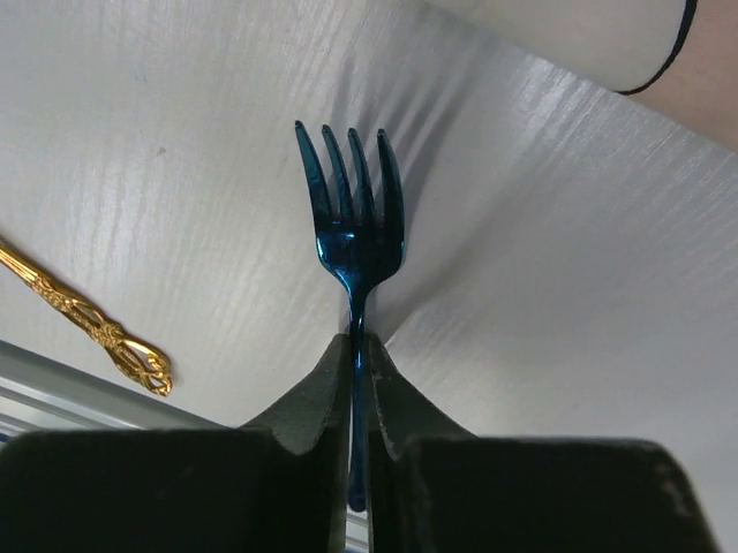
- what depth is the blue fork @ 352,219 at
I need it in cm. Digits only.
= 11.2
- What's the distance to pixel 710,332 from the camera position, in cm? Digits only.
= 12.1
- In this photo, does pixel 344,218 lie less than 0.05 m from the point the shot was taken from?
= no
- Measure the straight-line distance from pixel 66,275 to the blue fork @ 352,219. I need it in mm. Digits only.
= 108
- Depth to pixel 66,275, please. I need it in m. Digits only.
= 0.152
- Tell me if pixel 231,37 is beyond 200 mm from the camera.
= no
